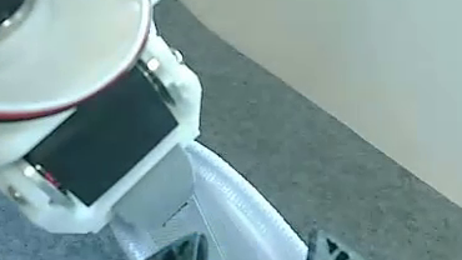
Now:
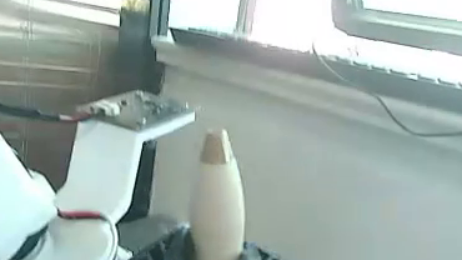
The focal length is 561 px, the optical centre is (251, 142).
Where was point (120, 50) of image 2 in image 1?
out of view
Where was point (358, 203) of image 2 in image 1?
out of view
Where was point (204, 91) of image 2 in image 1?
out of view
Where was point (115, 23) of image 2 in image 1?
out of view
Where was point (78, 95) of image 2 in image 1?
out of view
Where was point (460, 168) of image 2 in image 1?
out of view
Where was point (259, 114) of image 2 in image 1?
out of view
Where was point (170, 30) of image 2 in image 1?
out of view
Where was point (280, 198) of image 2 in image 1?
out of view
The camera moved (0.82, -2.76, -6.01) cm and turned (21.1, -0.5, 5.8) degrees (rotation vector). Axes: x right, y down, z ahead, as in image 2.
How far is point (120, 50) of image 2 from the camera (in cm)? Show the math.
In image 1: out of view, so can't triangulate
Estimated depth ≈ 82.8 cm
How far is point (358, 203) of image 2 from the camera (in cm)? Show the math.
In image 1: out of view, so can't triangulate
Estimated depth ≈ 61.8 cm
